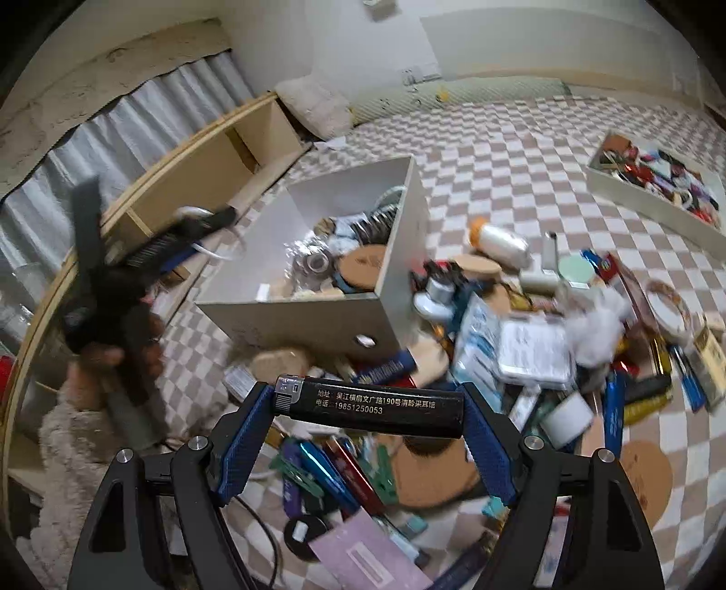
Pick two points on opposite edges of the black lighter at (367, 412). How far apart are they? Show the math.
True size ≈ 1.8 cm
Edge pixels: (366, 431), (371, 385)
Size in pixels = √((371 - 366)² + (431 - 385)²) = 46 px
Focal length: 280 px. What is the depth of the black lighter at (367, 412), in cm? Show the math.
Depth = focal length · true size / size in pixels = 280 · 1.8 / 46 = 11.0 cm
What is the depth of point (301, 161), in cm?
90.5
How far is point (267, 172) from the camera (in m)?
0.947
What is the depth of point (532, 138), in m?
0.489
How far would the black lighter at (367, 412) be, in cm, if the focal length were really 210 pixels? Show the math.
Depth = focal length · true size / size in pixels = 210 · 1.8 / 46 = 8.2 cm
